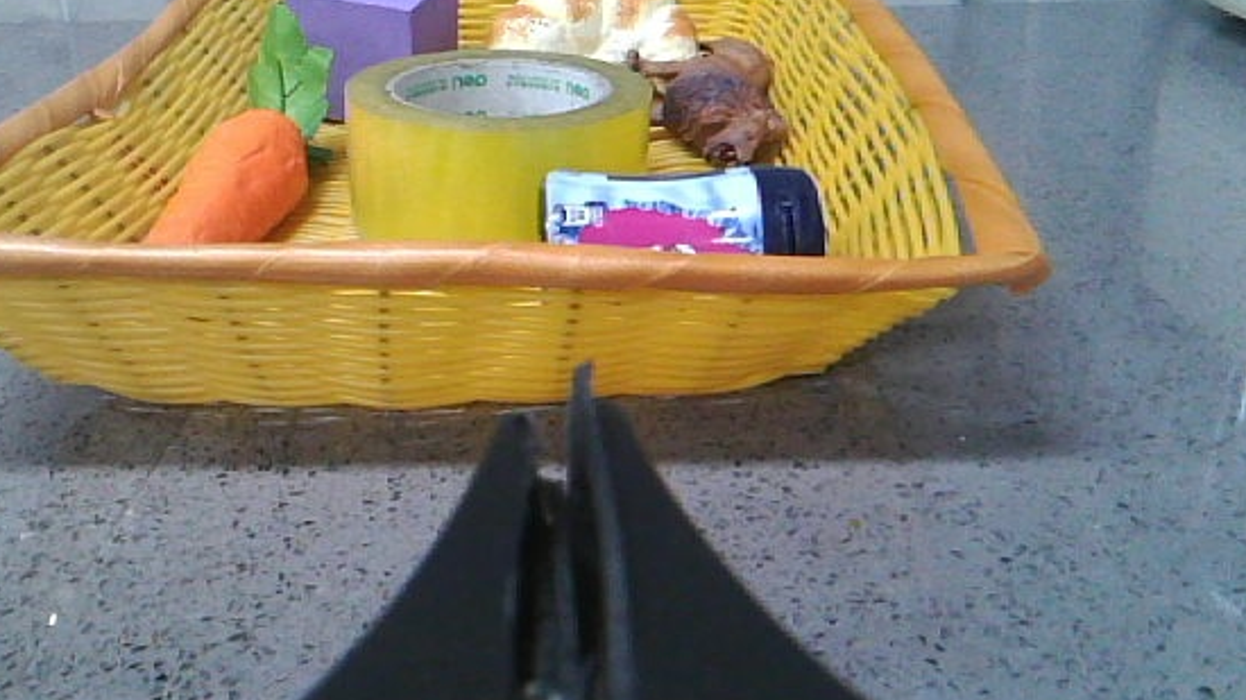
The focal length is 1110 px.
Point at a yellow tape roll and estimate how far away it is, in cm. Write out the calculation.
Location: (454, 132)
Edges: (350, 144), (646, 144)
Apparent span = 646 - 350 = 296 px
Physical span: about 10.2 cm
Depth = focal length * physical span / apparent span = 1110 * 10.2 / 296 = 38.2 cm
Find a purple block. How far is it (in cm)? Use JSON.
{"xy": [374, 7], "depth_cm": 47.6}
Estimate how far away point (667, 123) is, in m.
0.479
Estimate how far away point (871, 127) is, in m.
0.372
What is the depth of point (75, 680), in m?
0.228
